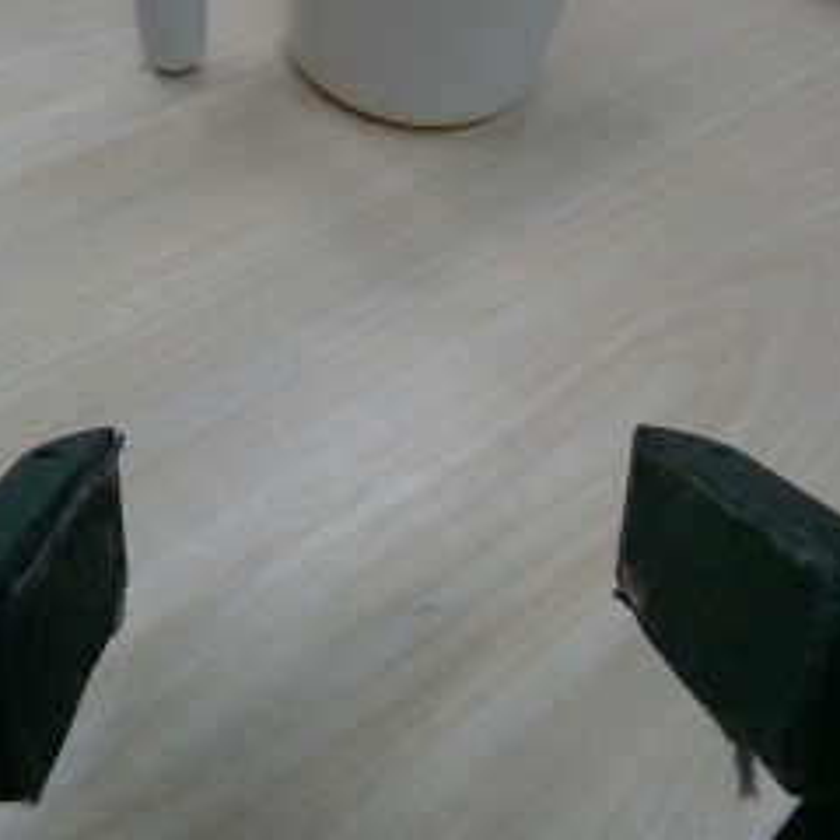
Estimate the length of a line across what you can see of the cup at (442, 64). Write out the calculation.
Actual size ~ 6.2 cm
Edges: (299, 64), (540, 64)
Size in pixels = 540 - 299 = 241 px
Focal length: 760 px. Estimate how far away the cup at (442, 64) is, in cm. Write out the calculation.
Distance from the camera = focal length * actual size / size in pixels = 760 * 6.2 / 241 = 19.6 cm
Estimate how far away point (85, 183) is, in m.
0.176
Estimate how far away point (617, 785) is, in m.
0.117
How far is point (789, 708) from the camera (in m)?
0.068
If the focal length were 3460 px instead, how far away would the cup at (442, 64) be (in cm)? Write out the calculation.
Distance from the camera = focal length * actual size / size in pixels = 3460 * 6.2 / 241 = 89.0 cm
